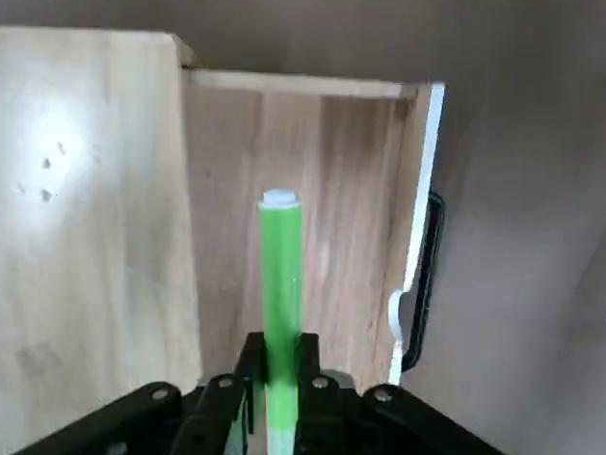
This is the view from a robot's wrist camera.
Prompt: Give me the depth of pixel x=162, y=372. Tell me briefly.
Response: It's 222 millimetres away.

Prompt: Guess how far pixel x=157, y=292 is from the lens. Tell me briefly.
Response: Roughly 209 millimetres.

Prompt: How much extra depth does pixel x=456, y=23 have over pixel x=382, y=406? Tell me briefly.
Response: Something like 245 millimetres.

Prompt: Can you tell how far pixel x=360, y=121 is from the camera? Tell me briefly.
Response: The depth is 292 millimetres.

Prompt: What depth does the camera see pixel x=250, y=240 at? Tell me briefly.
Response: Around 315 millimetres.

Prompt: How far do you reckon pixel x=250, y=240 is from pixel x=456, y=23? Tell me briefly.
Response: Around 273 millimetres, point to point.

Prompt: Estimate the camera's range to pixel x=464, y=173. Tell me briefly.
Response: Roughly 380 millimetres from the viewpoint.

